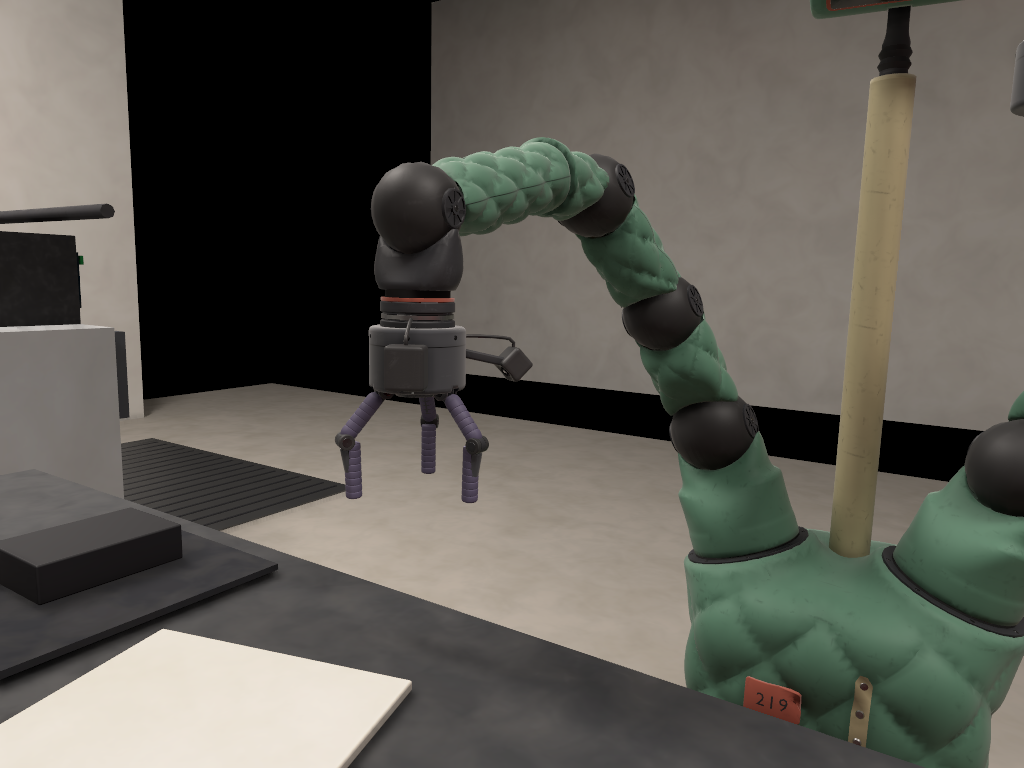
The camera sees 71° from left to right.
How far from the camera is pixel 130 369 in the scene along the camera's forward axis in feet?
18.663

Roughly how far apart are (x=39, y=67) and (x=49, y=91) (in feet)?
0.514

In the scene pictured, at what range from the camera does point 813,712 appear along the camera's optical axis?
841 mm

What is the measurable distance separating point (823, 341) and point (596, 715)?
684.2 cm

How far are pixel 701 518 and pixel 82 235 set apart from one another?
5.671m

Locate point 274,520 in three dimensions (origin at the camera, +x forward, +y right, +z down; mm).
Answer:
(3440, -1146, 659)

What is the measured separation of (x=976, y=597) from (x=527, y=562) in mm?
2302

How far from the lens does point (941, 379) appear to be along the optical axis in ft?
20.280

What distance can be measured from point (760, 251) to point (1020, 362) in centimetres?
233.3

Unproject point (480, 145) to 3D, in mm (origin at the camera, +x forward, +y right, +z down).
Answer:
(8505, -376, -2846)

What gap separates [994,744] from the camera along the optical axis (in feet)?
6.103

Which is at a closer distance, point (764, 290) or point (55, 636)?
point (55, 636)

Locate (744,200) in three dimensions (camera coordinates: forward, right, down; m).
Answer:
(6.918, 2.257, -1.781)

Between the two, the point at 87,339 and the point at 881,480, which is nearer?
the point at 87,339

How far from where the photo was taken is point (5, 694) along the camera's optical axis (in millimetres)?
489

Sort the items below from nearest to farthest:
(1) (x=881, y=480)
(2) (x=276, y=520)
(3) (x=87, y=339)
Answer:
1. (3) (x=87, y=339)
2. (2) (x=276, y=520)
3. (1) (x=881, y=480)

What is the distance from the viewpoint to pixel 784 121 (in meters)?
6.646

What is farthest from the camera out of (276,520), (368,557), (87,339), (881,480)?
(881,480)

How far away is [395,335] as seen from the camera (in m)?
0.576

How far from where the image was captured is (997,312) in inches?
232.75

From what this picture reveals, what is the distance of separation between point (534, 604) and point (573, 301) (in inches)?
226.29

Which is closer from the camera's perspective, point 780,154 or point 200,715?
point 200,715

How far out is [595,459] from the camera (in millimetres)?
4771
